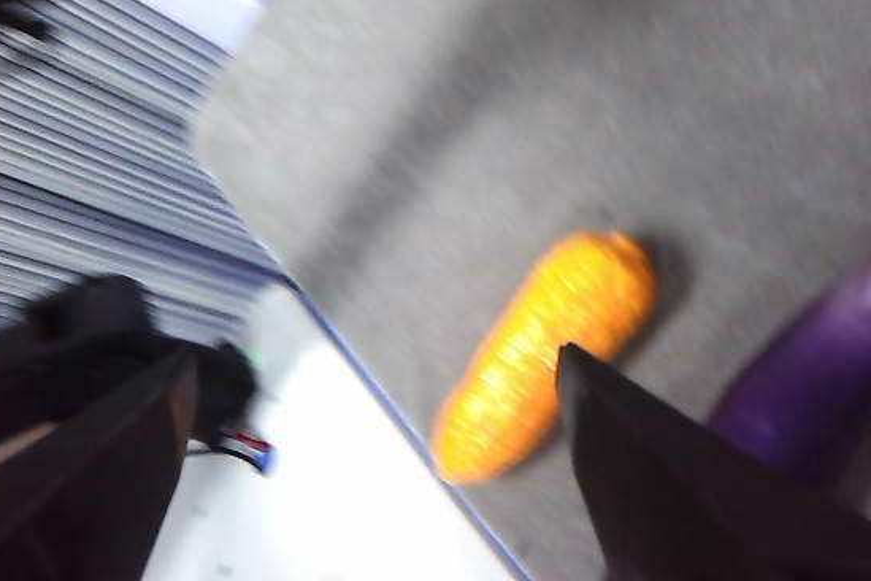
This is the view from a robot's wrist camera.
In gripper terms, how much left/right and up/down until the tool tip points at the eggplant at (809,377)?
[A] 15cm to the right, 7cm up
[B] 15cm to the right, 7cm down
[C] 15cm to the left, 7cm down
[D] 15cm to the left, 7cm up
-> B
how far in front of the tool tip is the eggplant at (809,377), along the approach
[A] 10cm
[B] 5cm
[C] 20cm
-> A
